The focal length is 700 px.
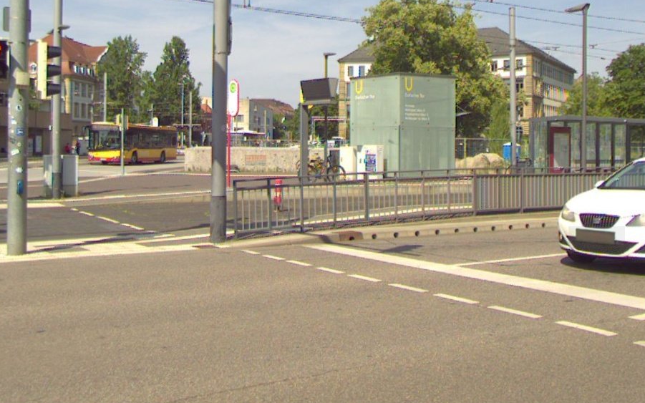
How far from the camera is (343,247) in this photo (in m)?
10.2

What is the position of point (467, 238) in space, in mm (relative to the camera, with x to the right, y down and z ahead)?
(2259, 544, 11563)

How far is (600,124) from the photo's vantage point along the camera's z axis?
117ft

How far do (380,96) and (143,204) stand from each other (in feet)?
43.9

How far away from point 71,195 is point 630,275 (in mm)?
15422

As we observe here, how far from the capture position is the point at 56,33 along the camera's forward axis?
1976 cm

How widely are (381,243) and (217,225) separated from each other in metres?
2.63

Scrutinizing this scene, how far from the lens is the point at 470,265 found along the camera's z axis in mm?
8856

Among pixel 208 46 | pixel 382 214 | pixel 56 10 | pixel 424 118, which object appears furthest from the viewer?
pixel 424 118

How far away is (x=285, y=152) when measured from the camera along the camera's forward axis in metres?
38.9

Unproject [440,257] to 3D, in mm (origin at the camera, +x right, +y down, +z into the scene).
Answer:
(1522, 683, 9546)

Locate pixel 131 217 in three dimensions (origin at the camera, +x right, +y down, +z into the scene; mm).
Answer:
(-3977, 337, 14410)

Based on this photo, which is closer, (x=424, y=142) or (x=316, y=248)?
(x=316, y=248)

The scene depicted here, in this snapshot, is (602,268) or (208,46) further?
(208,46)

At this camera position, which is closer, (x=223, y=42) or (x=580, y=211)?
(x=580, y=211)

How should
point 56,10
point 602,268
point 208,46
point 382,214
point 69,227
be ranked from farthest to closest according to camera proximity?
point 56,10 → point 382,214 → point 69,227 → point 208,46 → point 602,268

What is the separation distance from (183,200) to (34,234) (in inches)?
299

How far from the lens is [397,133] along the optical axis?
28.1 meters

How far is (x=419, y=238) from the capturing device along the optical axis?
11.8 m

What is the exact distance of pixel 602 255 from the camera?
31.9ft

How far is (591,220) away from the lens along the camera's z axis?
29.5 feet

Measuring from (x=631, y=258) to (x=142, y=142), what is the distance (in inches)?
1881

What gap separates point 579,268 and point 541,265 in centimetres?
51
